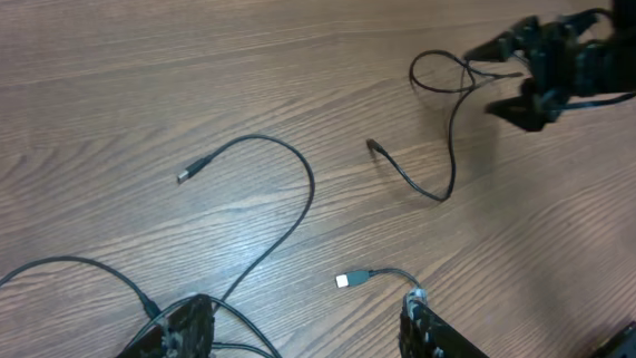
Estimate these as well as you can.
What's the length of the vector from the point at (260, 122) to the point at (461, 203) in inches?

12.4 inches

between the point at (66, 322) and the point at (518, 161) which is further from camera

the point at (518, 161)

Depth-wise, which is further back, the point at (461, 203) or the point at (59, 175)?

the point at (461, 203)

